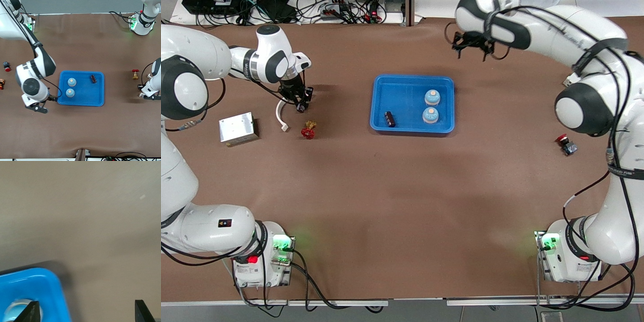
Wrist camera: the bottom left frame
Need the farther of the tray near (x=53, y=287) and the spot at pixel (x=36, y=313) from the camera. The tray near (x=53, y=287).
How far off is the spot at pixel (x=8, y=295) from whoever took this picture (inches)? 12.3 in.
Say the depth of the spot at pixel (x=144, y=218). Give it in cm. 28.9 cm.
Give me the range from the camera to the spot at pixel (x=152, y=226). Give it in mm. 292 mm.
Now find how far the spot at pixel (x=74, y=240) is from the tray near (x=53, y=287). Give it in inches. 3.5 in.
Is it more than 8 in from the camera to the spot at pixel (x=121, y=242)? Yes.
